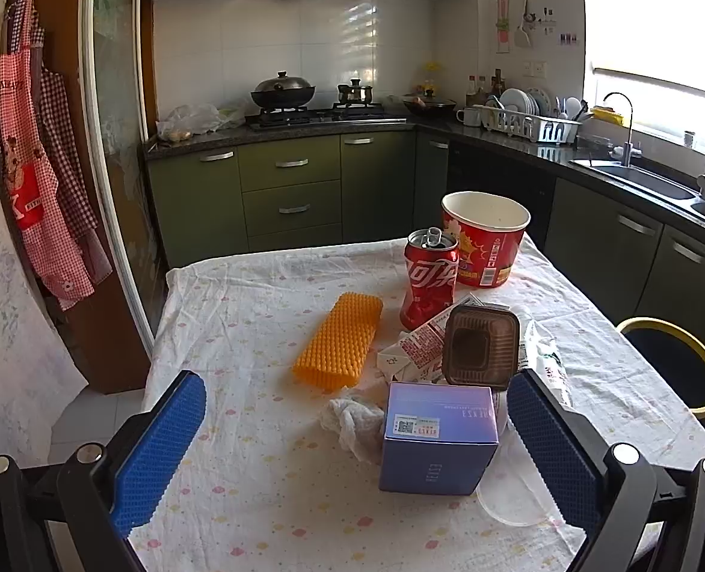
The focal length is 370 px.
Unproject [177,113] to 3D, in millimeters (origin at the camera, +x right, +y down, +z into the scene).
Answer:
(-873, -850, 1546)

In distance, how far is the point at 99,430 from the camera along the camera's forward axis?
1.034 meters

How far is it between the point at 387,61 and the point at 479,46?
573mm

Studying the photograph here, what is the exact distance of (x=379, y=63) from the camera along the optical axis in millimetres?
1939

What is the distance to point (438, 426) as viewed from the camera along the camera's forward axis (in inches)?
8.99

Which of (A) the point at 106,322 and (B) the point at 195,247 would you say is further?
(B) the point at 195,247

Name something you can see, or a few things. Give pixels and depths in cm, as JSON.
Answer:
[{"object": "sink", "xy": [649, 178], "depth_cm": 95.6}, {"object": "purple box", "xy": [435, 440], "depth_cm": 22.0}, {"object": "table", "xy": [246, 526], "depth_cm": 23.1}, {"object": "crumpled tissue", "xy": [354, 422], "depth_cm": 28.0}, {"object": "red cola can", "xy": [429, 277], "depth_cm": 38.2}, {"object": "red paper bucket", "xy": [486, 238], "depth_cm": 46.1}]

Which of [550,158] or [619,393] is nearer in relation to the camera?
[619,393]

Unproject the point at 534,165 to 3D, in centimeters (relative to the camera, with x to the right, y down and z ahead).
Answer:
(59.8, -39.1, 106.3)

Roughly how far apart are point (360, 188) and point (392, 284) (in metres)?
1.286

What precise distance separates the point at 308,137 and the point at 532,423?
1.622 m

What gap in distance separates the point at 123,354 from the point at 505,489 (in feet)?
4.130

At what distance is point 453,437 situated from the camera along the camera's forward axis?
220 mm

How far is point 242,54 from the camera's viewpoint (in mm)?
1655

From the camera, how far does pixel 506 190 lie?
122.5cm

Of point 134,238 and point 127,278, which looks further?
point 134,238

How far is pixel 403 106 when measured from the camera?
1.967 meters

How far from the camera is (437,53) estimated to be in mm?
1966
